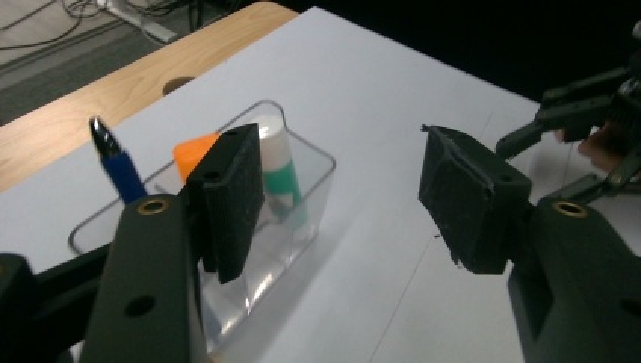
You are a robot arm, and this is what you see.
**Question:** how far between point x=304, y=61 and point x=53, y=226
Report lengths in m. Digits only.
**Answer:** 0.309

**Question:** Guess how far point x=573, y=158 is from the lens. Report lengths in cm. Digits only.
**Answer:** 36.2

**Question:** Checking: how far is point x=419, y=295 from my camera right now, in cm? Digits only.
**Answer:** 24.6

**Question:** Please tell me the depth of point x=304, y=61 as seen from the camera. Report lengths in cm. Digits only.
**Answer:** 41.3

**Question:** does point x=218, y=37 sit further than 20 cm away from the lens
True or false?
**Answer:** True

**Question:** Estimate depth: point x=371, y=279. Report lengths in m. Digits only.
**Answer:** 0.249

